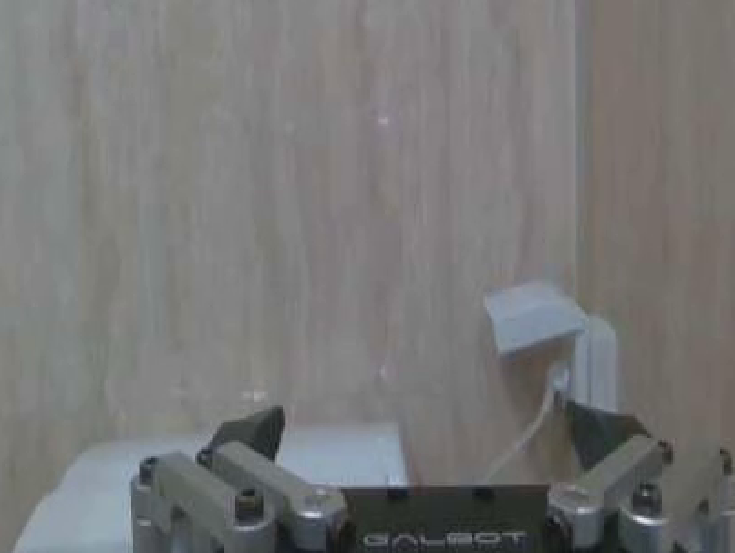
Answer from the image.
- What is the distance between the camera and the spot at column 704, row 70? In m, please.
- ~0.492 metres
- Quick one: depth of the spot at column 197, row 495? In m, please.
- ~0.142 metres
- Is the spot at column 484, row 435 more remote from the camera than the spot at column 622, row 239? Reply YES or NO.
- YES
- depth of the spot at column 252, row 329
In m, please.
- ~0.853 metres
- I want the depth gap: how far behind the spot at column 641, row 305 is the spot at column 336, row 139? In m, please.
- ~0.195 metres
